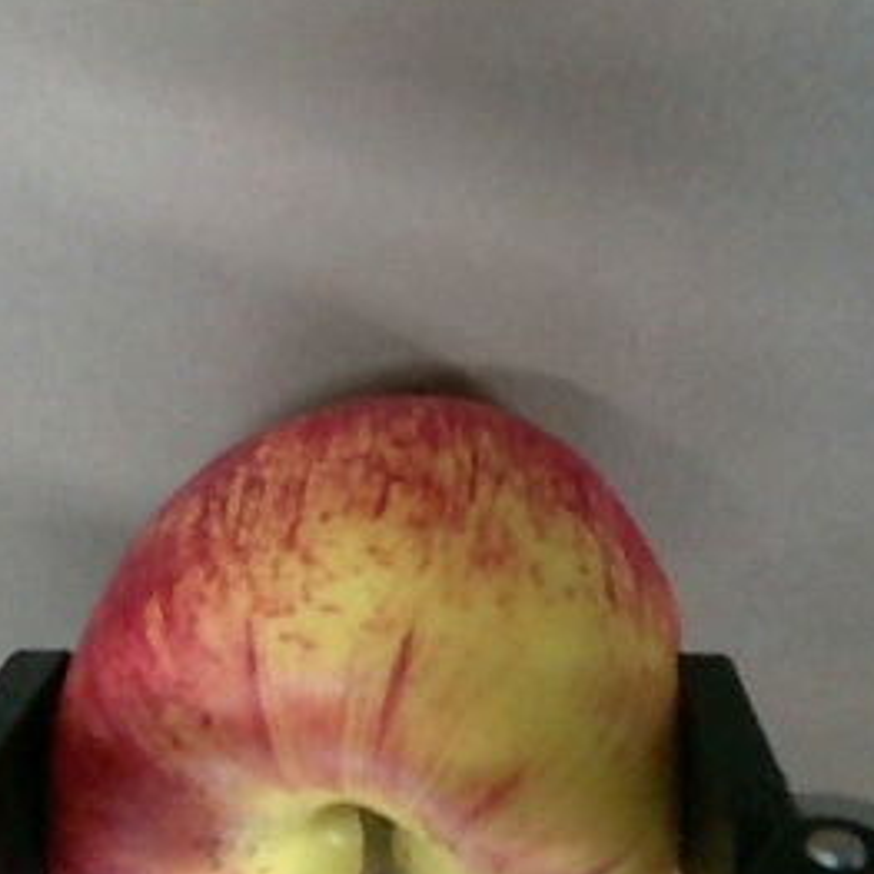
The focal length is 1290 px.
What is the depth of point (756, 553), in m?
0.19
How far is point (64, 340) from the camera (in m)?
0.18
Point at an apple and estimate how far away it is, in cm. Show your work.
Pixel: (360, 802)
Edge pixels: (58, 719), (672, 719)
Apparent size = 672 - 58 = 614 px
Physical size ≈ 6.6 cm
Distance = focal length * physical size / apparent size = 1290 * 6.6 / 614 = 13.9 cm
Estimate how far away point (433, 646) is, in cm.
12.7
